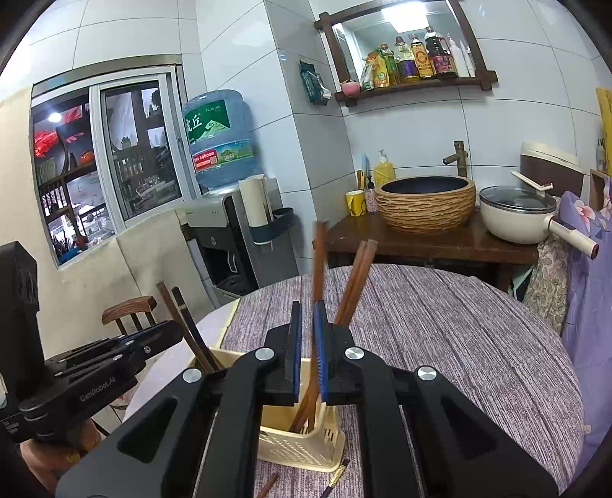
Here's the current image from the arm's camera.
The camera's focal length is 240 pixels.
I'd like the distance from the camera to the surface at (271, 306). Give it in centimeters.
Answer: 53.0 cm or so.
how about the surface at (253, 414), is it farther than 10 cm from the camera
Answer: no
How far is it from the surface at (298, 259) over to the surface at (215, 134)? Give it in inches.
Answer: 25.0 in or so.
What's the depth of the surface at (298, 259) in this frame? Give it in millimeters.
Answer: The camera is 1063 mm from the surface at (298, 259).
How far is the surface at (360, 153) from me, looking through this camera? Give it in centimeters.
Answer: That's 107.5 cm.
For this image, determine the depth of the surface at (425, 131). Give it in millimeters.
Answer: The camera is 850 mm from the surface at (425, 131).
